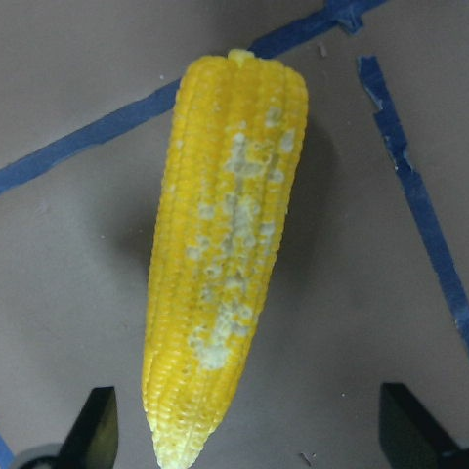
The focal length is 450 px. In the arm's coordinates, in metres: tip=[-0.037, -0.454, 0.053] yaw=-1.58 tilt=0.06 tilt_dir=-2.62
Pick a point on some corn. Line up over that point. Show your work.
Corn: at (240, 107)
Where the gripper would land: (239, 371)
Error right in the image ≈ 0.000 m
Error up in the image ≈ 0.100 m
Image right, in the arm's axes = (cos(yaw), sin(yaw)) = (cos(-1.58), sin(-1.58)) = (-0.009, -1.000)
Image up, in the arm's axes = (-sin(yaw), cos(yaw)) = (1.000, -0.009)
Move = error right × image right + error up × image up = 0.000 × (-0.009, -1.000) + 0.100 × (1.000, -0.009) = (0.100, -0.001) m
Goal = tip + move = (-0.037, -0.454) + (0.100, -0.001) = (0.063, -0.455) m
Distance to move = √(0.100² + (-0.001)²) = 0.100 m
Already lined up (within 0.02 m)? 0.100 ≥ 0.02, so no
